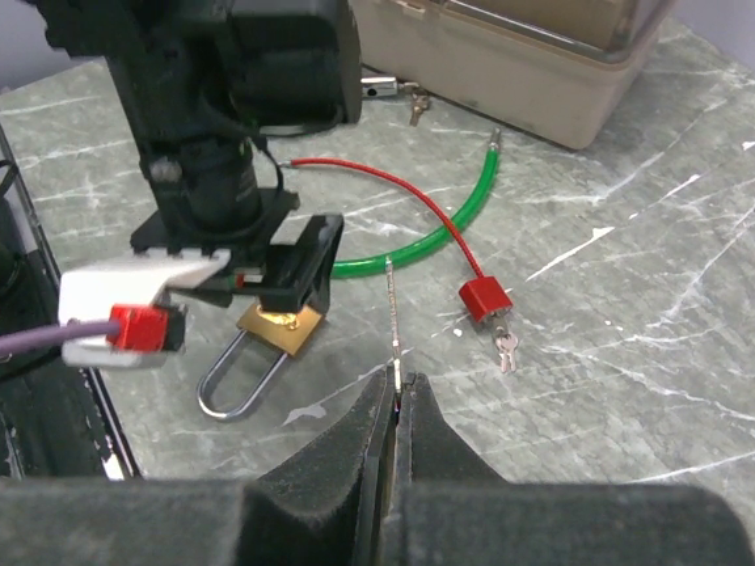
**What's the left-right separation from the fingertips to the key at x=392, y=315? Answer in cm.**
2.0 centimeters to the left

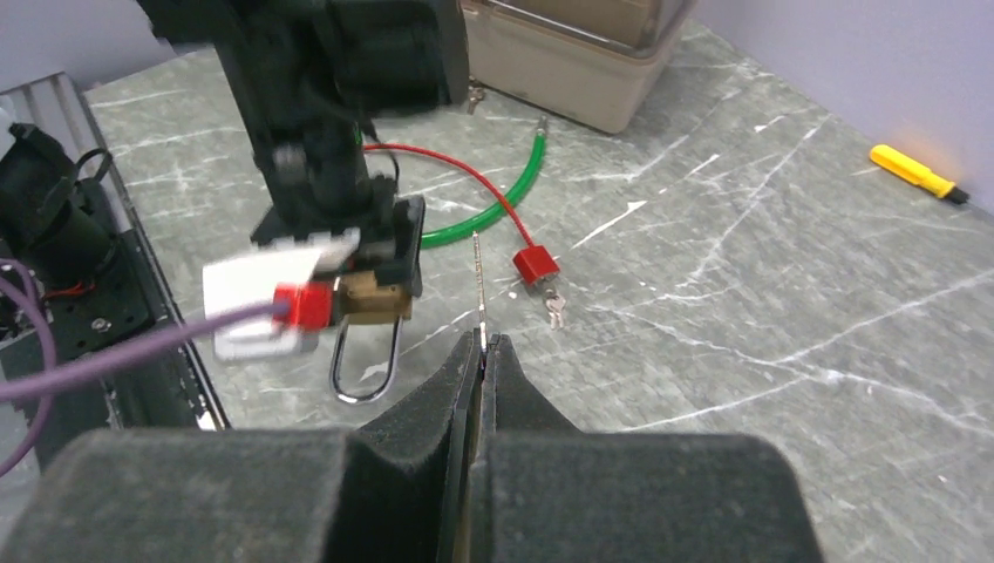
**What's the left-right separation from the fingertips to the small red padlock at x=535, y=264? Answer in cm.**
3.1 centimeters to the right

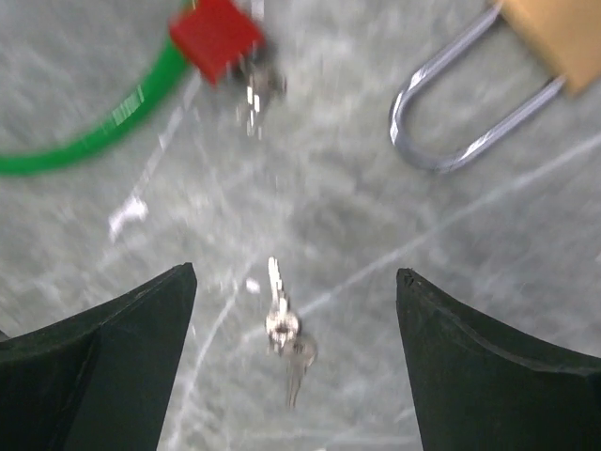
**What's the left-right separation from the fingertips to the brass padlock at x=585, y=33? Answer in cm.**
11.7 centimeters to the right

